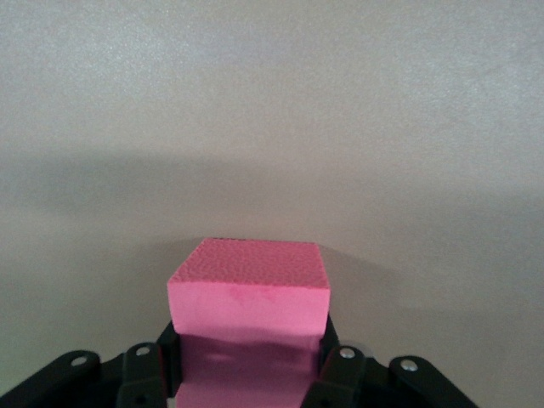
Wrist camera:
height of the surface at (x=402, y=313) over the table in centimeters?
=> 0.0 centimeters
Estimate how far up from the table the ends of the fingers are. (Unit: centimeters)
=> 2.2 centimeters
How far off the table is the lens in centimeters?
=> 16.6 centimeters
